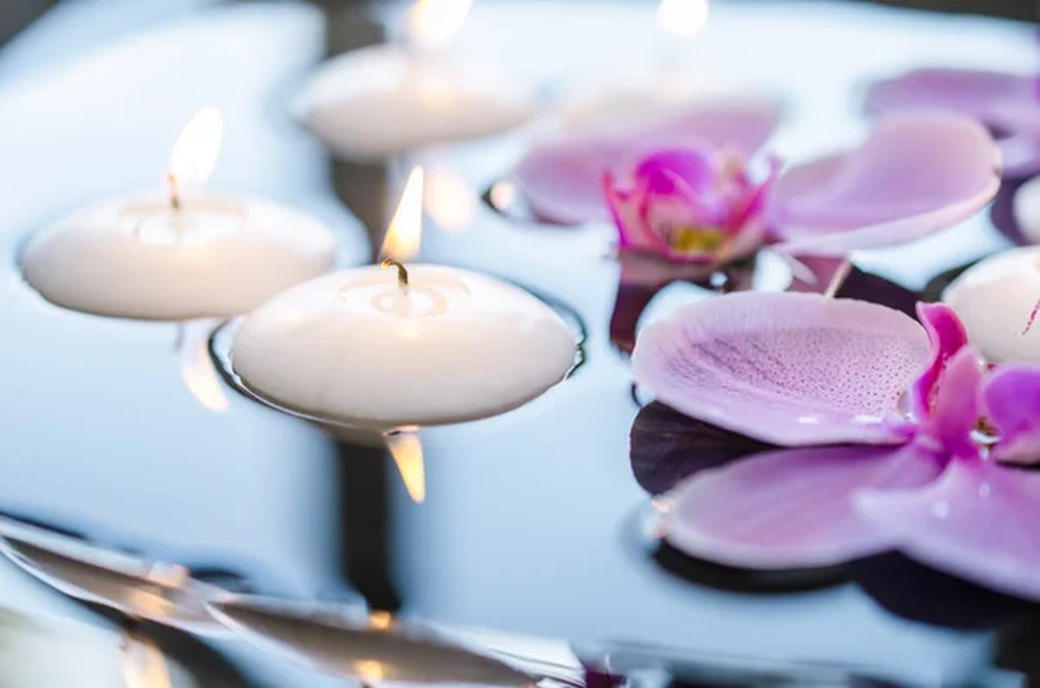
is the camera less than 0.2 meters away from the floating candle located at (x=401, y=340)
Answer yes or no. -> no
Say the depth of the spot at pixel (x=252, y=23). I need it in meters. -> Roughly 0.456 meters from the viewpoint.
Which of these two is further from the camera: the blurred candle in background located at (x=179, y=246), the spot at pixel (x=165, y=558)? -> The farther one is the blurred candle in background located at (x=179, y=246).
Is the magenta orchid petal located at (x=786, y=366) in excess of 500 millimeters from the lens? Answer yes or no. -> no
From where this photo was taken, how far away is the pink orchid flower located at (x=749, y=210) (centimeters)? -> Roughly 34.3 centimeters.
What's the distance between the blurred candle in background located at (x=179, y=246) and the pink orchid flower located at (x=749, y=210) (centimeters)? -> 8.6 centimeters or so.
